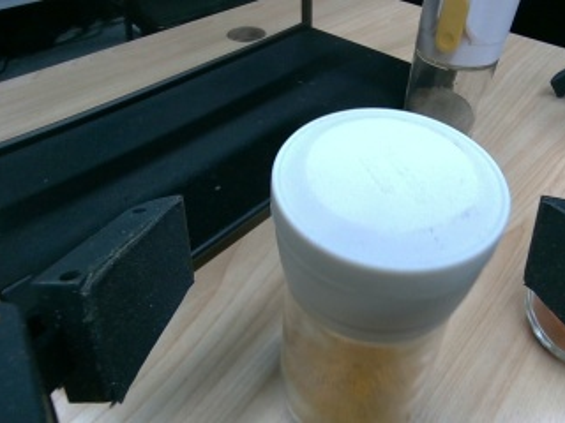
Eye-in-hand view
will need to grip the white lid at (392, 198), how wide is it
A rough figure will do. Tell me briefly.
Roughly 0.05 m.

distance from camera to the white lid at (392, 198)? A rough figure will do. Answer in a sentence.
That's 0.09 m.

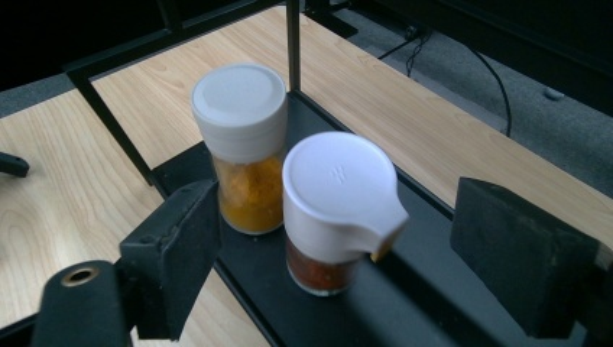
distance from camera to the white lid at (239, 103)? A rough figure will do. Answer in a sentence.
That's 0.18 m.

